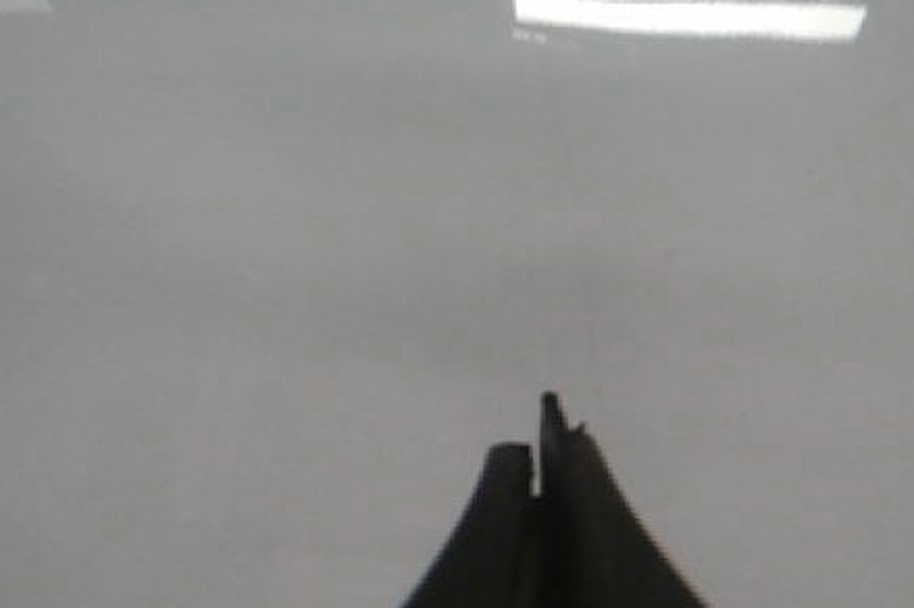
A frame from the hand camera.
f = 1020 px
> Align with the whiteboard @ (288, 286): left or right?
left
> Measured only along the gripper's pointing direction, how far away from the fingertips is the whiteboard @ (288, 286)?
9.5 inches
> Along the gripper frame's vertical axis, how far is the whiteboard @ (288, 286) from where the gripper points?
down: 3.0 inches
